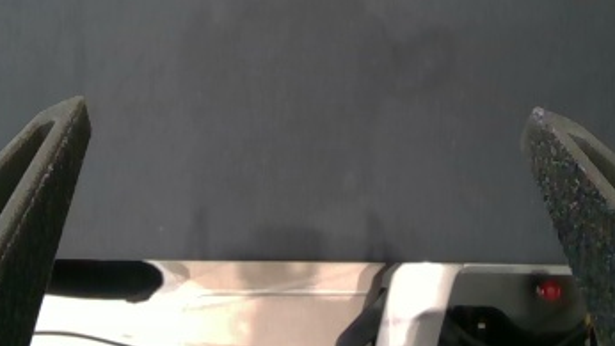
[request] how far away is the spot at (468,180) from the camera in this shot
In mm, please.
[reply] 362 millimetres
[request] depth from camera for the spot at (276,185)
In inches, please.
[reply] 14.2 inches
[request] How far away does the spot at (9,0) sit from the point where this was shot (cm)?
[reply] 35.6 centimetres
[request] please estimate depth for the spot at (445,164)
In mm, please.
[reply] 362 millimetres
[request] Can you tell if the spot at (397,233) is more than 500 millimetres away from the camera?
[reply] No
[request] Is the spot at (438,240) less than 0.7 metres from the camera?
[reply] Yes
